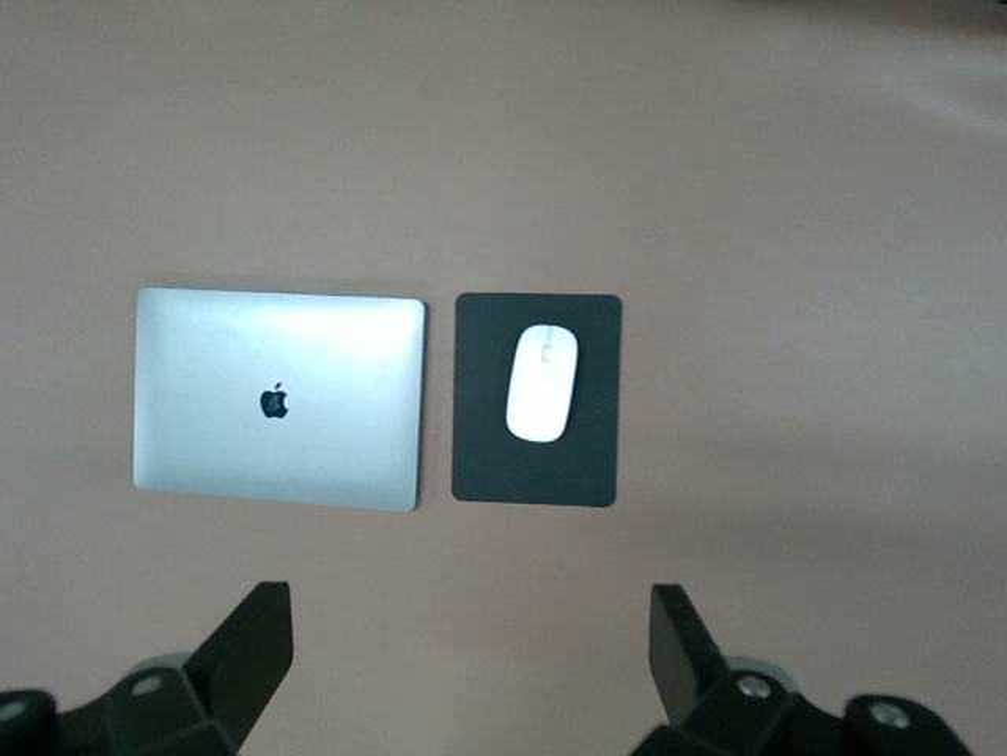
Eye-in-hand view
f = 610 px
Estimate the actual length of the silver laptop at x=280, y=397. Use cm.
Around 30.4 cm
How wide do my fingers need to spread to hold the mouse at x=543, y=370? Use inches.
Around 2.3 in
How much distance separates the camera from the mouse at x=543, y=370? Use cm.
Around 59.1 cm
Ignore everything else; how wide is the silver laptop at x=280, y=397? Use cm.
Around 21.0 cm
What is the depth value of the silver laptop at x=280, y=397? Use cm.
Around 62.2 cm
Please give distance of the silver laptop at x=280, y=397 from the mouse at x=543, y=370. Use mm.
Around 269 mm
